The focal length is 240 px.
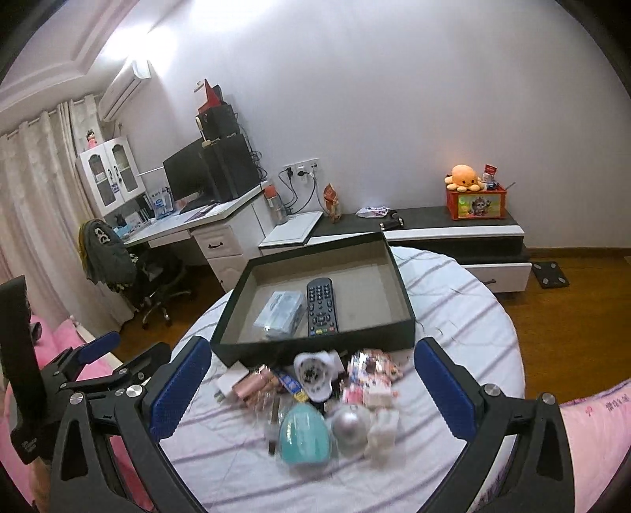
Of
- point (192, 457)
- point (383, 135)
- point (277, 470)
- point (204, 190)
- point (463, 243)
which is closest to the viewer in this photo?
point (277, 470)

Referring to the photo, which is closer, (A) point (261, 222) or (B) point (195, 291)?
(A) point (261, 222)

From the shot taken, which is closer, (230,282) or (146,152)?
(230,282)

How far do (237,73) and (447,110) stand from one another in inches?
50.93

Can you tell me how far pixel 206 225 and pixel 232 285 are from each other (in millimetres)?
422

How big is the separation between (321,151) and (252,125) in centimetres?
49.9

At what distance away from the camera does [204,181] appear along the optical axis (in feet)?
5.048

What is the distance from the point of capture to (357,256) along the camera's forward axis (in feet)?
1.553

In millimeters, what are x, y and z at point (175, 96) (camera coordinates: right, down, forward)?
(-1068, -1370, 1321)

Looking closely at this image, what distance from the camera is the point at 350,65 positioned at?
965 millimetres

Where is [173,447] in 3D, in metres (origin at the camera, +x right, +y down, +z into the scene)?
(-0.190, 0.244, 0.228)

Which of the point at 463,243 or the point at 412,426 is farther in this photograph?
the point at 463,243

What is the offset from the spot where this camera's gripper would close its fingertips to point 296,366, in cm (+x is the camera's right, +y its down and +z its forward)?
(-1.8, 7.1, 13.0)

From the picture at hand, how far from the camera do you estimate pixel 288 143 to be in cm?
137.1

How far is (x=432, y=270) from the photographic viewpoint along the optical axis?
15.21 inches

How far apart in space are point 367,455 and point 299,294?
0.267 m

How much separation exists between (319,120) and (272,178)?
51.1 centimetres

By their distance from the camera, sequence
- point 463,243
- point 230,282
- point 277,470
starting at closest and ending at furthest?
1. point 277,470
2. point 463,243
3. point 230,282

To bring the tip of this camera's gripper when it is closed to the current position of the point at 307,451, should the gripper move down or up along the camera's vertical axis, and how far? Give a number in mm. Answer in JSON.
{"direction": "down", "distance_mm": 139}

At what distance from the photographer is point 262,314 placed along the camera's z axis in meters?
0.376

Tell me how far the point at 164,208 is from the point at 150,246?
0.624m

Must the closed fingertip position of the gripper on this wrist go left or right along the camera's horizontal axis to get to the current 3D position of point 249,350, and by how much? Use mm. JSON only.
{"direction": "left", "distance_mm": 83}

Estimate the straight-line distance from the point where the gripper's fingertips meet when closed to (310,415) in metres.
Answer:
0.141

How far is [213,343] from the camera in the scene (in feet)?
1.032

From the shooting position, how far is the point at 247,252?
1.342 m

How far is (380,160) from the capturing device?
126.7 cm

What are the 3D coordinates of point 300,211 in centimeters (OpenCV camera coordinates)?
(-7.3, -40.4, 162.7)
